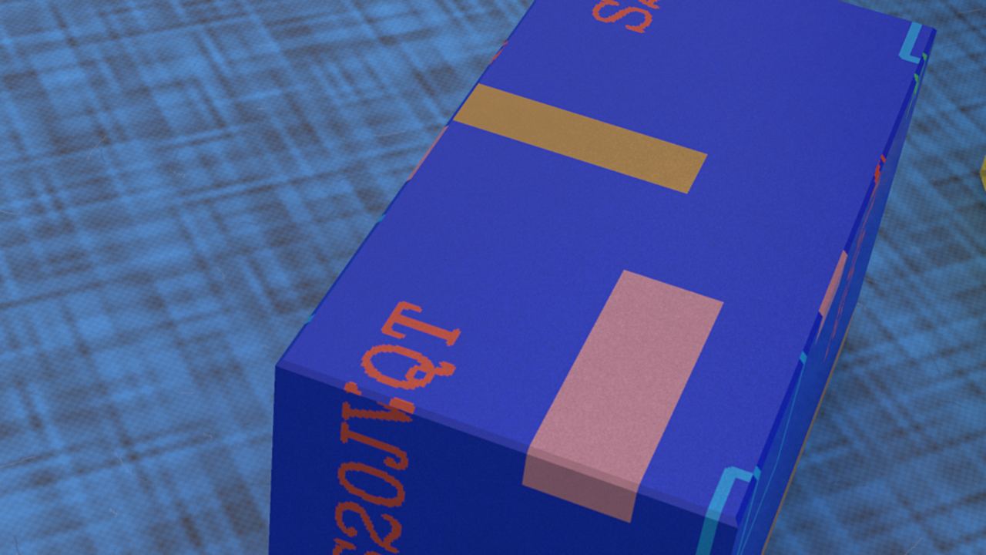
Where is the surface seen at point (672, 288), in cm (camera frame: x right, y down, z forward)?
(2.6, 0.2, 29.0)

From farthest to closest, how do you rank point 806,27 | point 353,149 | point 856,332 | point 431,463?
point 353,149, point 856,332, point 806,27, point 431,463

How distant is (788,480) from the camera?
35.2 centimetres

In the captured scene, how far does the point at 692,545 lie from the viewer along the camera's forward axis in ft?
0.86

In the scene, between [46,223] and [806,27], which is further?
[46,223]

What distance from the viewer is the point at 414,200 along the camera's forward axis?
299 millimetres

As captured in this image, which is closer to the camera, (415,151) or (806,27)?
(806,27)

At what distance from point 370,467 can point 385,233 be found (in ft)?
0.12

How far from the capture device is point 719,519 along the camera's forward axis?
25.7 cm

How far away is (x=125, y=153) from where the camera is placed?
1.376ft

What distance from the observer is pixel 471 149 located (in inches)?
12.21

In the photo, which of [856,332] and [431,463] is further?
[856,332]

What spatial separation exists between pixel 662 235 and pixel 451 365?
0.146ft

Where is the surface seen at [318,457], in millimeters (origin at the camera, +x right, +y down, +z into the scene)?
(-25, 25, 279)

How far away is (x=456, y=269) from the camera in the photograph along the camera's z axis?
0.946 ft

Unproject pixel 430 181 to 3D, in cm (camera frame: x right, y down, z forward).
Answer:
(-1.0, -1.5, 30.3)

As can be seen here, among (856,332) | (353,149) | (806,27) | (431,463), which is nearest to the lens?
(431,463)

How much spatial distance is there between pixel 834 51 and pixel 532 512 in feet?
0.37

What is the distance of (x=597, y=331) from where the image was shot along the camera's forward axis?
28.1 cm

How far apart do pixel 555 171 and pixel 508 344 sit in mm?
41

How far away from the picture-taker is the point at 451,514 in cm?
27.6

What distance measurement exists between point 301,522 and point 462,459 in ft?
0.11
